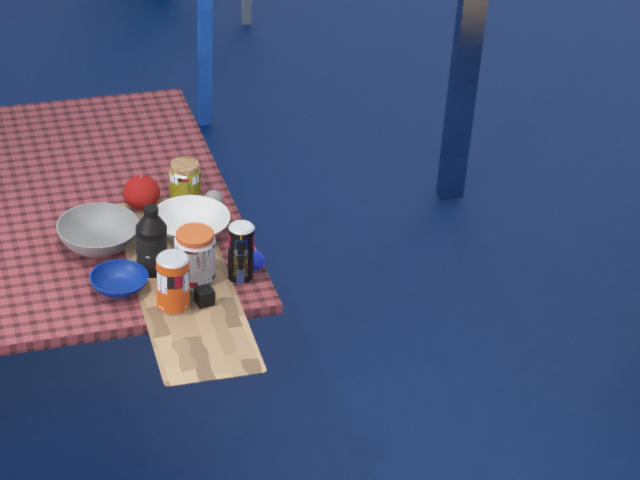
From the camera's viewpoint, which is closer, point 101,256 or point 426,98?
point 101,256

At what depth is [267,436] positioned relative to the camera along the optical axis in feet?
11.440

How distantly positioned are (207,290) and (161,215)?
310 mm

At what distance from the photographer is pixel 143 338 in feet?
12.407

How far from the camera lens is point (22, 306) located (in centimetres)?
285.0

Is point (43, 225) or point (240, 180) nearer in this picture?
point (43, 225)

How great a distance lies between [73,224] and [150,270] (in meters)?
0.236

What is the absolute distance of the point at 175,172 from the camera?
312.9cm

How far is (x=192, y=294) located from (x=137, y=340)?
0.922m

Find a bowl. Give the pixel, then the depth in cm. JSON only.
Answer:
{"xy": [118, 278], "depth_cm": 293.6}

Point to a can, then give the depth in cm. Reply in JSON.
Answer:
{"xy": [172, 281], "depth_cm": 279.9}

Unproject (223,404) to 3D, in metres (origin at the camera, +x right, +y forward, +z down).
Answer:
(-0.246, 3.577, 0.419)

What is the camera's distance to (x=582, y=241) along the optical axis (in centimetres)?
427.6

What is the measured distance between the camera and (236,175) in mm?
4489

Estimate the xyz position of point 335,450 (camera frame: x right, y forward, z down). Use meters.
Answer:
(0.038, 3.457, 0.518)

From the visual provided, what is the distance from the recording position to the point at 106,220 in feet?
10.108

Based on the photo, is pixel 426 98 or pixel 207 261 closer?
pixel 207 261

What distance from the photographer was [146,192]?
10.215 feet

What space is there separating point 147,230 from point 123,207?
19.9 centimetres
